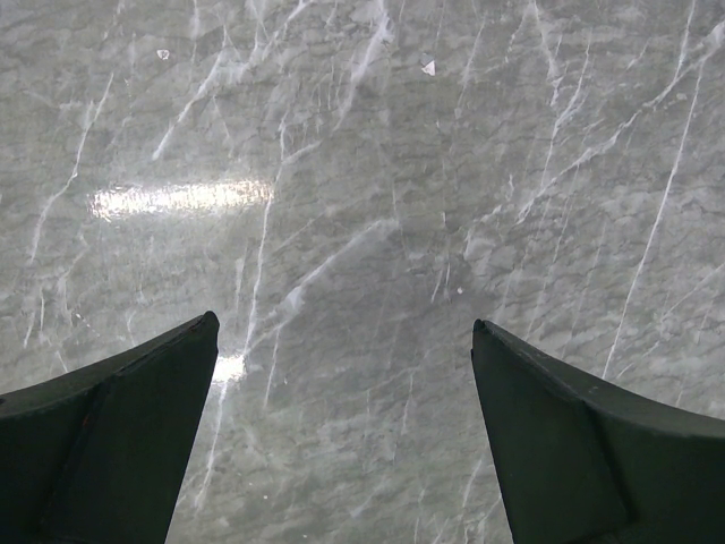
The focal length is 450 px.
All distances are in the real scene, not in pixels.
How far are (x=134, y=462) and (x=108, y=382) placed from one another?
21 mm

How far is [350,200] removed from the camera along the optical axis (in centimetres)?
31.0

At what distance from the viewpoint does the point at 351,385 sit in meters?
0.325

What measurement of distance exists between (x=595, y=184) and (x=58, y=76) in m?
0.378

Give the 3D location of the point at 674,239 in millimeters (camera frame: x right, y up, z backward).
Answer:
(252, 28, -352)

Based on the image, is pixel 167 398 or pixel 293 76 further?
pixel 293 76

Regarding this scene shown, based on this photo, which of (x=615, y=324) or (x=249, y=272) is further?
(x=615, y=324)

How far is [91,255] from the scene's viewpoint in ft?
0.946

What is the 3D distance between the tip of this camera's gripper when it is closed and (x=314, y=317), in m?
0.168

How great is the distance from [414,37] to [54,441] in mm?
314

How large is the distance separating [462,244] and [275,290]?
0.139 m

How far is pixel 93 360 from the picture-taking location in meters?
0.296

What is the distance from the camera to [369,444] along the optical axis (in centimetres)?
33.1

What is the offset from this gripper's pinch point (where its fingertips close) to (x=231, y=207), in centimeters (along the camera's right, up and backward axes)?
(-8.1, 6.3, -14.9)

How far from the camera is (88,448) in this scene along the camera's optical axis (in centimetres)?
8.0

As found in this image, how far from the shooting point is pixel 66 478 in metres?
0.074

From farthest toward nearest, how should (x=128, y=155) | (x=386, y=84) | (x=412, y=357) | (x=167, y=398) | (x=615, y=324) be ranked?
(x=615, y=324)
(x=412, y=357)
(x=386, y=84)
(x=128, y=155)
(x=167, y=398)

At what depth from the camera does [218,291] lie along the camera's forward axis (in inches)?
11.94

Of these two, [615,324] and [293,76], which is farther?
[615,324]

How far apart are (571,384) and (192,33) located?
30.4 centimetres

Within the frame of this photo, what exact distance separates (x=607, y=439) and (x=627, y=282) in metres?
0.331

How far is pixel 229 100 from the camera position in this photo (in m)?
0.291

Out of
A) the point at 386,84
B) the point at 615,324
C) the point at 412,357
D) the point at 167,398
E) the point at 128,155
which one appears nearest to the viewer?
the point at 167,398

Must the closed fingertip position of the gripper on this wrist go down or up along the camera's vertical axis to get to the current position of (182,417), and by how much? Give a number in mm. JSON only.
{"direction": "down", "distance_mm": 22}

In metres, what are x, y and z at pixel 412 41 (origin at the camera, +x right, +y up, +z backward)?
(0.036, 0.162, -0.305)

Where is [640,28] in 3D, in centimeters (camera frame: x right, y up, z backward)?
(21.0, 18.5, -32.9)

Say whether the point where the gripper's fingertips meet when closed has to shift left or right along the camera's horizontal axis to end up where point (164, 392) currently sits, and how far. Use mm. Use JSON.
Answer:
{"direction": "left", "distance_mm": 43}
